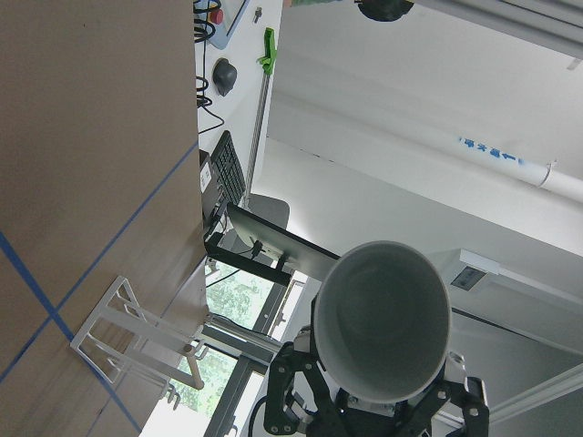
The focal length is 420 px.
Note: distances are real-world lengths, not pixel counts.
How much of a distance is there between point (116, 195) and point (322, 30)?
2.328m

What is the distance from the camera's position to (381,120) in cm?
251.8

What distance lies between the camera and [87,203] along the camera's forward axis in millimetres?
555

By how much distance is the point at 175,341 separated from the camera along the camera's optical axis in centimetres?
65.8

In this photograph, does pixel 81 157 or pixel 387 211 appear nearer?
pixel 81 157

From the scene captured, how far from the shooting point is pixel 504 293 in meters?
2.704

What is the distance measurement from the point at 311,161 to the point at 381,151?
0.415 m

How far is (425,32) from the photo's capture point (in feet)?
7.801

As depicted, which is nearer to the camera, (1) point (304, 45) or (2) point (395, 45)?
(2) point (395, 45)

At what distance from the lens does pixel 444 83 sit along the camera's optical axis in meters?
2.560

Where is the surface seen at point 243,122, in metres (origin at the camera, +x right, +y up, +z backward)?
(-0.155, 0.316, -1.359)

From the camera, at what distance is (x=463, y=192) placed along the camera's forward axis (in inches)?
94.25

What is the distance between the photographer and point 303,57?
9.117 ft

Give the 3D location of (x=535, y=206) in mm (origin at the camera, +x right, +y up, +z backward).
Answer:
(1377, 84, -2395)

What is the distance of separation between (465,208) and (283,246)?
1542mm

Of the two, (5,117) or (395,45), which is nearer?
(5,117)

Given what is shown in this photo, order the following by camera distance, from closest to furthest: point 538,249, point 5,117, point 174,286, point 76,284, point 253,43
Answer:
1. point 5,117
2. point 76,284
3. point 174,286
4. point 253,43
5. point 538,249

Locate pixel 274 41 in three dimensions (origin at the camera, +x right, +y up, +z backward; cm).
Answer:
(-5.3, 55.2, -130.0)

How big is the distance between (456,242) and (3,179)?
246.2 cm

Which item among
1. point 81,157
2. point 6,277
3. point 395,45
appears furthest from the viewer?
point 395,45

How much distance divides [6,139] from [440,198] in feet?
7.365

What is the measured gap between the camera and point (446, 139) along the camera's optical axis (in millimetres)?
2424

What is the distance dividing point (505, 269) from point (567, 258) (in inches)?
12.99
